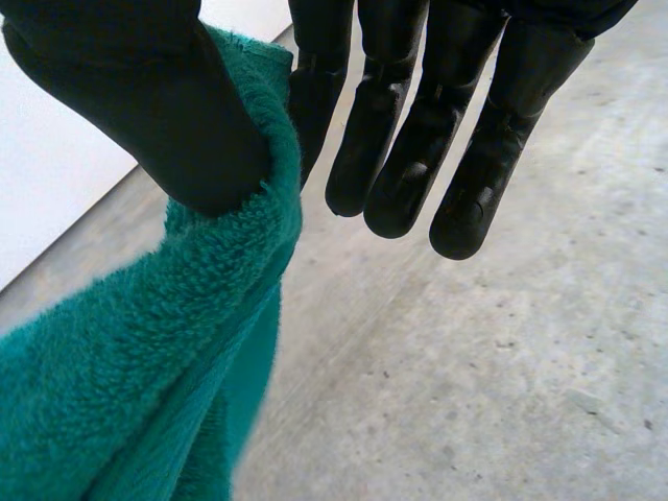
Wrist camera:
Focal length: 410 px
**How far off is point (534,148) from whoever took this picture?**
About 70.6 cm.

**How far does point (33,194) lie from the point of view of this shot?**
I'd estimate 72.2 cm.

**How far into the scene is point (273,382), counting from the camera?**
It's about 62.7 cm away.

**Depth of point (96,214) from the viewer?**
About 82.7 cm.

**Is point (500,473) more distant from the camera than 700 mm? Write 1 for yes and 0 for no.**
0

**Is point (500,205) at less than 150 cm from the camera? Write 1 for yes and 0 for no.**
1

